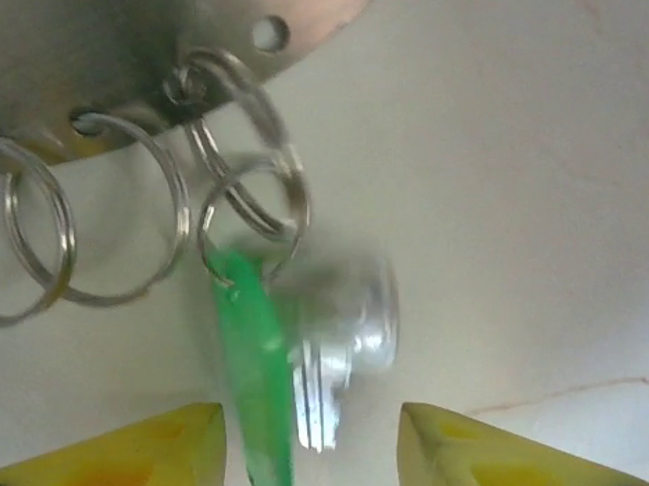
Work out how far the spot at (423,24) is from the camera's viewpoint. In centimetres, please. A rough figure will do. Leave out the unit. 7
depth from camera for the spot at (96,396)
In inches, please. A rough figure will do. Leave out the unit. 4
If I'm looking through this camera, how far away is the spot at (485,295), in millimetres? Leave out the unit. 101
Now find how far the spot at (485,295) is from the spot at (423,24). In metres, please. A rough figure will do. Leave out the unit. 0.05
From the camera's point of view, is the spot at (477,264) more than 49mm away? Yes.
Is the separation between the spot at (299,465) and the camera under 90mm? No.
